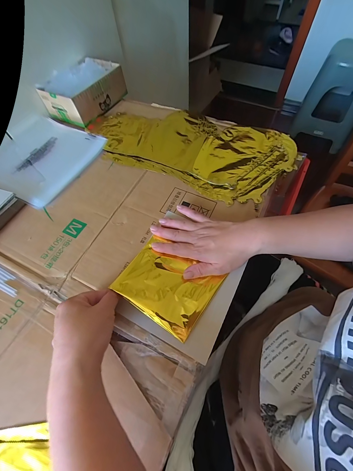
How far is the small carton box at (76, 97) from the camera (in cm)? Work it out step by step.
Edge pixels: (49, 114), (119, 64)
Actual span ≈ 22.1 cm
Span in pixels = √((119 − 49)² + (114 − 64)²) = 86 px
Focal length ≈ 210 px
Distance from the camera = focal length × actual span ÷ span in pixels = 210 × 22.1 ÷ 86 = 54.0 cm
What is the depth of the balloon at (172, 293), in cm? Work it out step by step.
Edge pixels: (130, 262), (205, 310)
Actual span ≈ 13.4 cm
Span in pixels = √((205 − 130)² + (310 − 262)²) = 89 px
Distance from the camera = focal length × actual span ÷ span in pixels = 210 × 13.4 ÷ 89 = 31.6 cm
